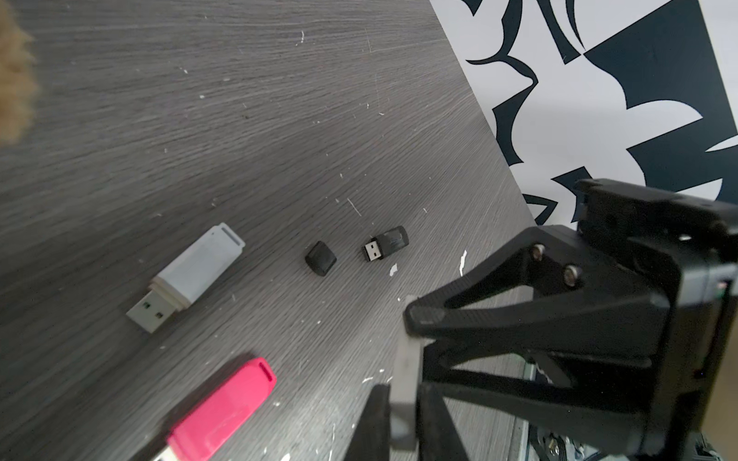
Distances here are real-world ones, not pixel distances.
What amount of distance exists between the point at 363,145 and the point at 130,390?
0.21 meters

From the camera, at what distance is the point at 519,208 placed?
0.52 m

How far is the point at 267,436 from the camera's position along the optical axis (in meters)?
0.16

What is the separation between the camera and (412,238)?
285 millimetres

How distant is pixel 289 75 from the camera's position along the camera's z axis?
23.7cm

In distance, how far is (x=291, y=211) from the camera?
20.5 cm

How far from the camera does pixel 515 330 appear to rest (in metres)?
0.10

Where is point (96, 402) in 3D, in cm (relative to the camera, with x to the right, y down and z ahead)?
(-9.9, 5.9, 12.5)

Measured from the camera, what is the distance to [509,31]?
50.3 cm

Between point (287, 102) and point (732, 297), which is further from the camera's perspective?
point (287, 102)

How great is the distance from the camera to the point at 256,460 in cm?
15.2

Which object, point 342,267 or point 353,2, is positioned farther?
point 353,2

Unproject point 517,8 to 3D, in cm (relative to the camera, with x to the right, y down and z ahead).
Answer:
(24.7, -34.4, 48.3)

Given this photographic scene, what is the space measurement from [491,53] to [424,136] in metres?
0.30

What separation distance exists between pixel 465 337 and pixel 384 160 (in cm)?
21.3

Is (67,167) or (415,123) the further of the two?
(415,123)

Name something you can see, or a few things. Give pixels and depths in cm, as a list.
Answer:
- white usb drive (187, 276): 14.9 cm
- grey usb drive (410, 350): 10.2 cm
- pink usb drive (221, 417): 14.0 cm
- black cap (320, 258): 20.1 cm
- small black usb drive (386, 246): 24.7 cm

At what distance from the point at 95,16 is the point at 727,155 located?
719mm
